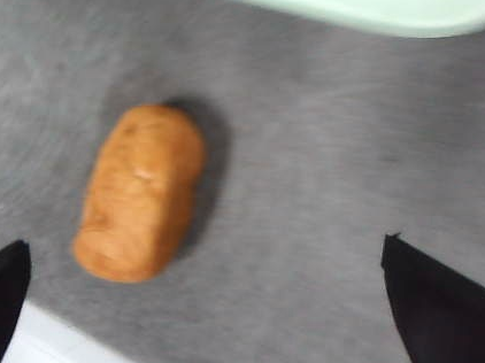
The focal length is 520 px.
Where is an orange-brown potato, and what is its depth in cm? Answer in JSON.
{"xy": [139, 201], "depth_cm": 24.8}
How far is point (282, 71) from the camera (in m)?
0.278
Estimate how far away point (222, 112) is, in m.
0.287
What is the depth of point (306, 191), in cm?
26.6
